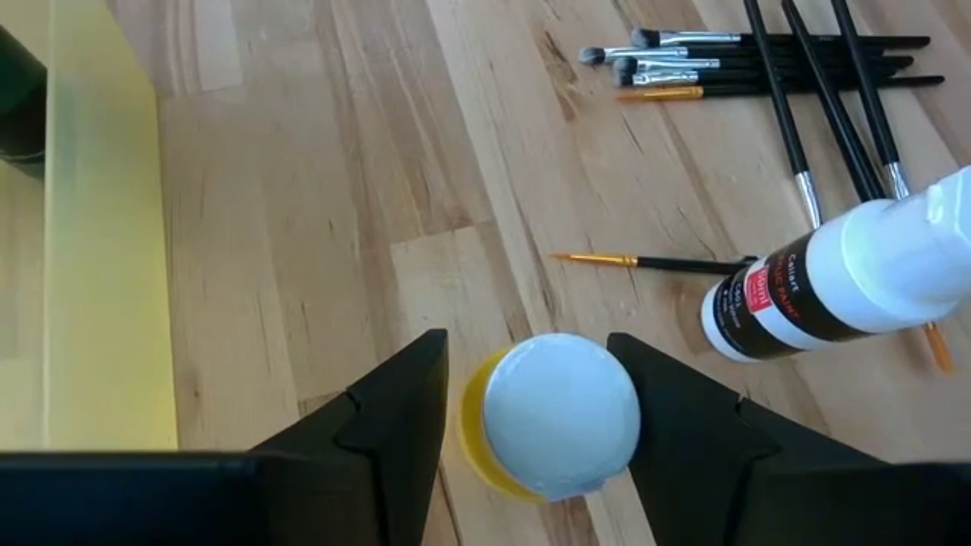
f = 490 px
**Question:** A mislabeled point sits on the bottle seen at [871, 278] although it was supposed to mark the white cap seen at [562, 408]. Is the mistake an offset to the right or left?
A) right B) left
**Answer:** A) right

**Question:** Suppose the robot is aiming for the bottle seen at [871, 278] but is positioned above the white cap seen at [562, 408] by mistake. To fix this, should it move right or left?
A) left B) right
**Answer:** B) right

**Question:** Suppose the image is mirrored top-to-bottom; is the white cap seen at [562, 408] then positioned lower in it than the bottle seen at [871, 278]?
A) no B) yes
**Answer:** A) no

